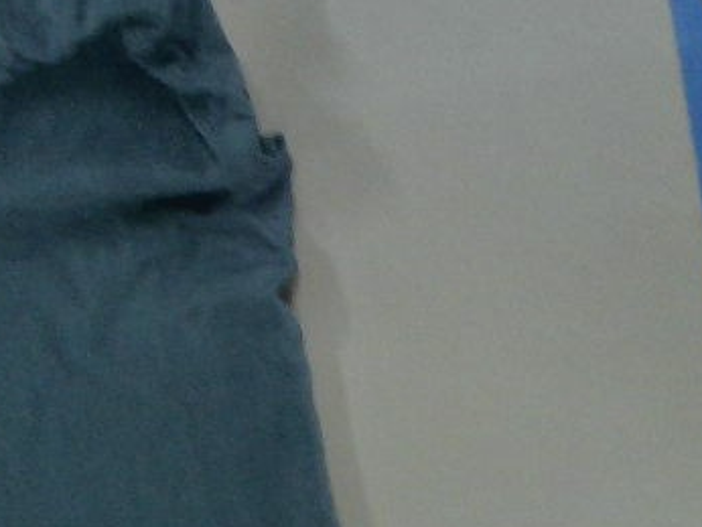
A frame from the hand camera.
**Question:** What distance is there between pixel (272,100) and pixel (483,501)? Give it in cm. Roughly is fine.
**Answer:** 14 cm or so.

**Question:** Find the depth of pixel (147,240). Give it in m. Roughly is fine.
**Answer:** The depth is 0.31 m.

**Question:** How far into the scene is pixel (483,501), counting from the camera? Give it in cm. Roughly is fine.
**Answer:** Roughly 28 cm from the viewpoint.

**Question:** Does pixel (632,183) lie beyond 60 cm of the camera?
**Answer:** no

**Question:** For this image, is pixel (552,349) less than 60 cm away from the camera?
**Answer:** yes

